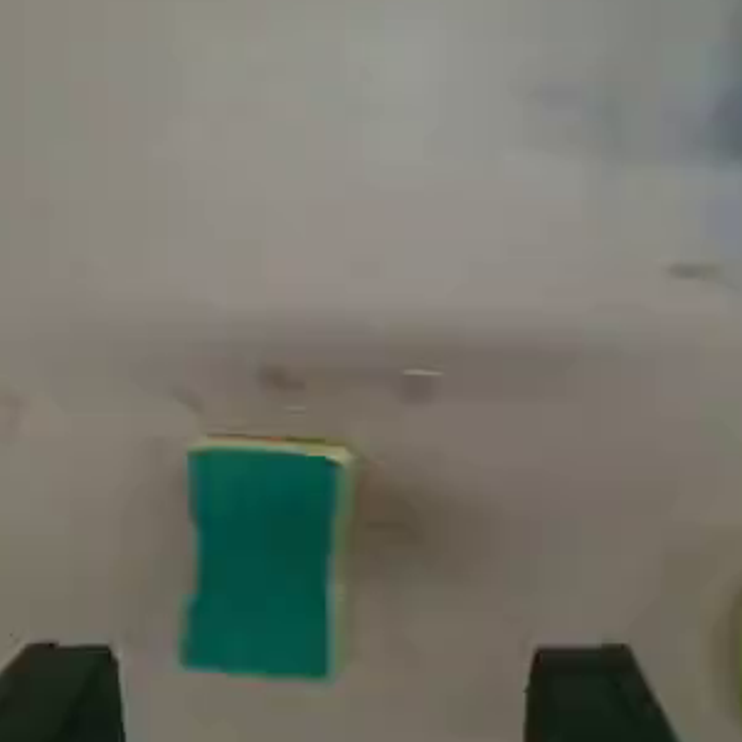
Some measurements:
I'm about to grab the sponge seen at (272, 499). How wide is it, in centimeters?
6.1cm.
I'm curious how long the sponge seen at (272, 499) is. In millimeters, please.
103mm.
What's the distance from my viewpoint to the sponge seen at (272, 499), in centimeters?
41.1cm.
